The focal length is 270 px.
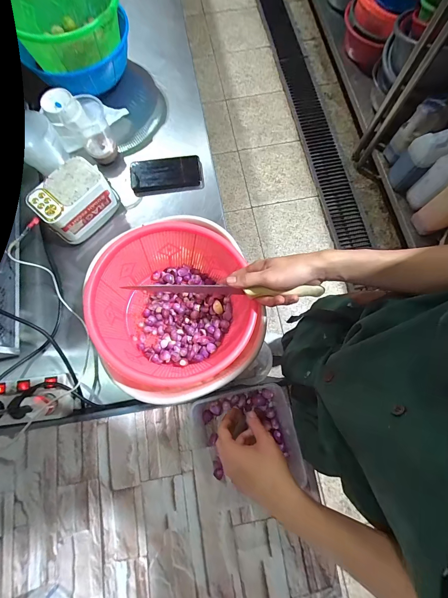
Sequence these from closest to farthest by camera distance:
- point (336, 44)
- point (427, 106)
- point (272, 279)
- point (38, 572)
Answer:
point (272, 279) < point (38, 572) < point (427, 106) < point (336, 44)

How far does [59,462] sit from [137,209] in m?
0.532

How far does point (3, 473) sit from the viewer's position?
47.8 cm

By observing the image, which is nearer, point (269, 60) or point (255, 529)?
point (255, 529)

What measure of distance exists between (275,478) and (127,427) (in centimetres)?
28.4

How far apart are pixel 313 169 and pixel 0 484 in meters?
1.853

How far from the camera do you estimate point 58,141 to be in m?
0.618

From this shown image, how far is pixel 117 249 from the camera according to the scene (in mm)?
432

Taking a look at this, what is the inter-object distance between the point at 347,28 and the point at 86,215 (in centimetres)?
176.4

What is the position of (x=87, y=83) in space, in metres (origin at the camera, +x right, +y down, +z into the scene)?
(-0.316, -0.500, 0.630)

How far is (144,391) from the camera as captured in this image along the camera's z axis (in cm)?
42.7

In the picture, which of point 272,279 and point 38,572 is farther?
point 38,572

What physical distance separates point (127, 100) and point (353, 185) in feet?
4.547

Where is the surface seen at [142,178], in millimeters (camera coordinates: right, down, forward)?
(-192, -284, 638)

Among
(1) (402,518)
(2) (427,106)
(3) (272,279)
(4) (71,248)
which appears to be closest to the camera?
(1) (402,518)

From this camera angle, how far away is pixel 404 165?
4.220ft

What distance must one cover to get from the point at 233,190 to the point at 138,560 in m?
1.572

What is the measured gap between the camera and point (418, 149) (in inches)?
46.41

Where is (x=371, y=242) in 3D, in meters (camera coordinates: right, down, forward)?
(0.837, -0.317, 1.534)

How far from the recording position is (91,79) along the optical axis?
24.77 inches

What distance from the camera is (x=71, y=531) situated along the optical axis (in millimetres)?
455

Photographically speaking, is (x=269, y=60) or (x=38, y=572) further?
(x=269, y=60)

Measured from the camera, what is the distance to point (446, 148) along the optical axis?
1.164 m
